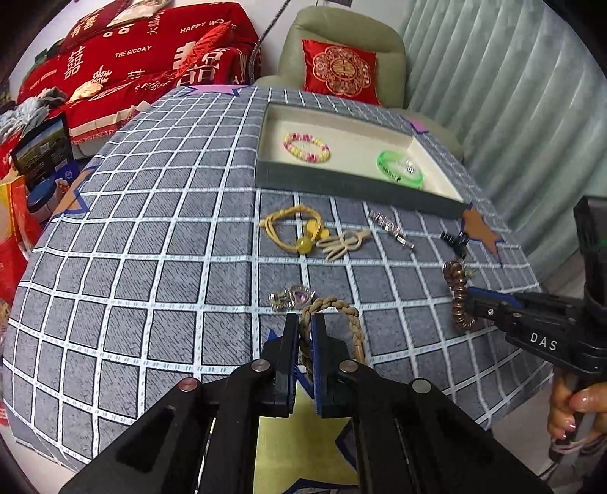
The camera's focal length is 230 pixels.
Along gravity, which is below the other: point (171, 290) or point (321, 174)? Point (171, 290)
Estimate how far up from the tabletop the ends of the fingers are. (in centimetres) 3.2 cm
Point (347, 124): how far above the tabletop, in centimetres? 1.7 cm
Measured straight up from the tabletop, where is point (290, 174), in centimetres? 2.3 cm
